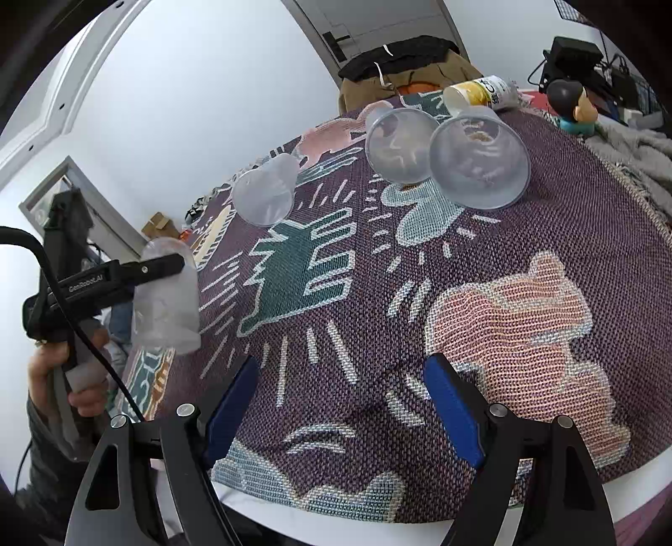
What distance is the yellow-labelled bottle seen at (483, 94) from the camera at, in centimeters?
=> 25.9 cm
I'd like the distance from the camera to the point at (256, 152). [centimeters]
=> 172.1 cm
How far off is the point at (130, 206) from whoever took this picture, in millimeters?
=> 2051 mm
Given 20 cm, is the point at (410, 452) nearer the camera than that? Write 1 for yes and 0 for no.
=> 1
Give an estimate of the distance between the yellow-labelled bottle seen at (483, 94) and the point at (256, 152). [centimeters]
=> 185.6 cm
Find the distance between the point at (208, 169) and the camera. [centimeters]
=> 182.1 cm
